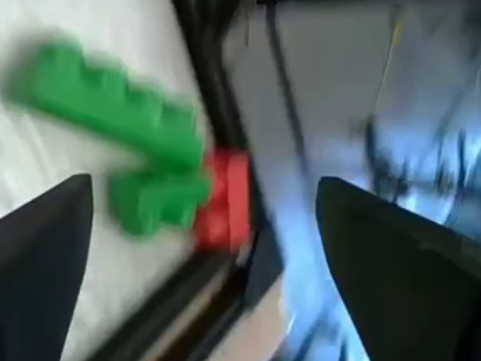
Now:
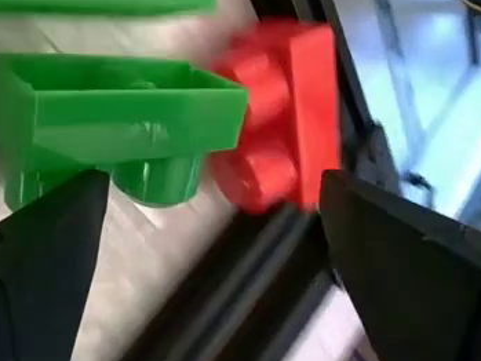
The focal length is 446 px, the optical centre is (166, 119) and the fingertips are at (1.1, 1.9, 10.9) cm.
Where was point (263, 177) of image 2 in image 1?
[212, 227]
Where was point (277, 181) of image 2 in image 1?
[218, 232]
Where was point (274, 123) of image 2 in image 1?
[218, 201]
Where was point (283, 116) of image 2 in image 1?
[222, 198]
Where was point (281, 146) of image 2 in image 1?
[220, 214]
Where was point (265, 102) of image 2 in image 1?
[215, 189]
